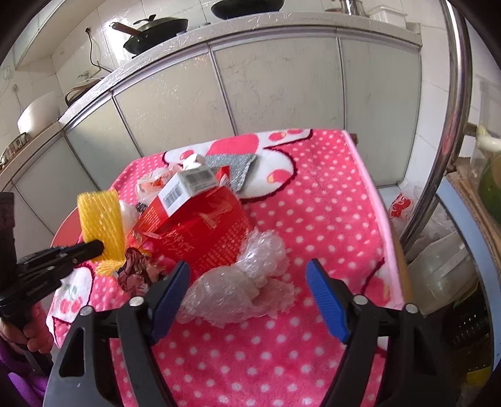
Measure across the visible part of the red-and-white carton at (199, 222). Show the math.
Actual size ≈ 8.3 cm
Edges: (171, 258), (228, 188)
Apparent size = √((228 - 171)² + (258 - 188)²) = 90 px
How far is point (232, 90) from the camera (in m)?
0.505
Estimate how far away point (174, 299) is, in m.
0.084
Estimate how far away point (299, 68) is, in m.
0.442
